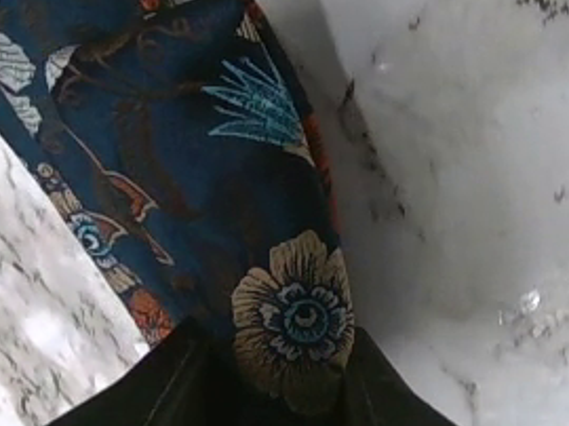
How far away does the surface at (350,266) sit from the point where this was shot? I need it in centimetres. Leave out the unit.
14.5

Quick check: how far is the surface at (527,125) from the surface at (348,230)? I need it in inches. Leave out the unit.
1.4

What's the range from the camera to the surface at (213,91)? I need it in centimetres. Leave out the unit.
11.0

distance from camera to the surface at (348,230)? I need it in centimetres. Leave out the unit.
14.1

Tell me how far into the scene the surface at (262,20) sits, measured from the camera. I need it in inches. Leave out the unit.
4.3

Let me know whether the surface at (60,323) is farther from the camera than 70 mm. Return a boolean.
true

